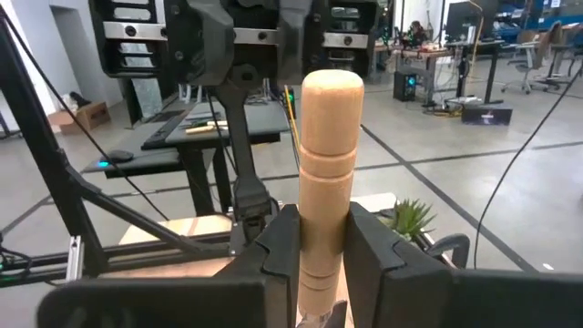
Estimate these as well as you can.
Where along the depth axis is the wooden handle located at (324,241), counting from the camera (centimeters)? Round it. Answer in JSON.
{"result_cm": 10}
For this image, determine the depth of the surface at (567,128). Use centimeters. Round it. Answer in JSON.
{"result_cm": 350}
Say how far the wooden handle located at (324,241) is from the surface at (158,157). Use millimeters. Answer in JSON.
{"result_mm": 1165}
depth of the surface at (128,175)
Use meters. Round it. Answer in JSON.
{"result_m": 1.09}
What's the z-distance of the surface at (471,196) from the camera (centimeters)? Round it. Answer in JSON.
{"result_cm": 240}
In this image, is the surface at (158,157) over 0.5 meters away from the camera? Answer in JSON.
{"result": true}
